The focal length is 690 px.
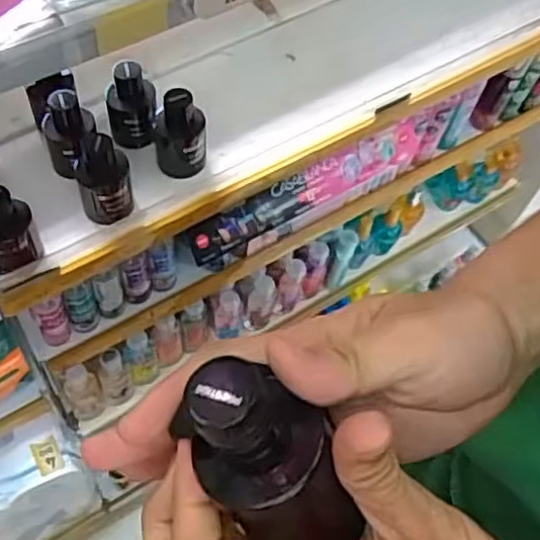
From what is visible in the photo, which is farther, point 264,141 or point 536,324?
point 264,141

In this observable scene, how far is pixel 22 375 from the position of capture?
828 millimetres

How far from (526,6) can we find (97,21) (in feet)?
1.99

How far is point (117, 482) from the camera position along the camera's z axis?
1177mm

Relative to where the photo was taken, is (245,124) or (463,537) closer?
(463,537)

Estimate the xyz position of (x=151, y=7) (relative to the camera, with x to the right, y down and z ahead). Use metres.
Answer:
(-0.084, -0.189, 0.471)

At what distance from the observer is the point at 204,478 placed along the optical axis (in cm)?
26.5

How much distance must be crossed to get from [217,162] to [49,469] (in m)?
0.50

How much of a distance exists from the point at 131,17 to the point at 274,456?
1.101 feet

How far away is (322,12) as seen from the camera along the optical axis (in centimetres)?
84.2

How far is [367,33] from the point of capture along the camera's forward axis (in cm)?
82.2

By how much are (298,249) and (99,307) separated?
321 millimetres

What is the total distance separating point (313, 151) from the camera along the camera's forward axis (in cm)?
73.3

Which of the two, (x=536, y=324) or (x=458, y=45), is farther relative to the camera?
(x=458, y=45)

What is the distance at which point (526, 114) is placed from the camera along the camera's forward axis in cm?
109.3

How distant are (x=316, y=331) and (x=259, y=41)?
0.59m

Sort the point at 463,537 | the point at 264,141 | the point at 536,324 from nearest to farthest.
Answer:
the point at 463,537 → the point at 536,324 → the point at 264,141

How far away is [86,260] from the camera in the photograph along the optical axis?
0.63 m

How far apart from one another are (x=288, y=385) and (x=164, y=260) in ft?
1.98

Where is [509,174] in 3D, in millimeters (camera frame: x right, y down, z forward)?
(405, -171, 1254)

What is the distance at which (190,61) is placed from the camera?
77.8 centimetres

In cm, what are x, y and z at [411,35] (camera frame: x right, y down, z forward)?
(16.8, -28.2, 83.3)

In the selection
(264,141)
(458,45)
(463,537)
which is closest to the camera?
(463,537)
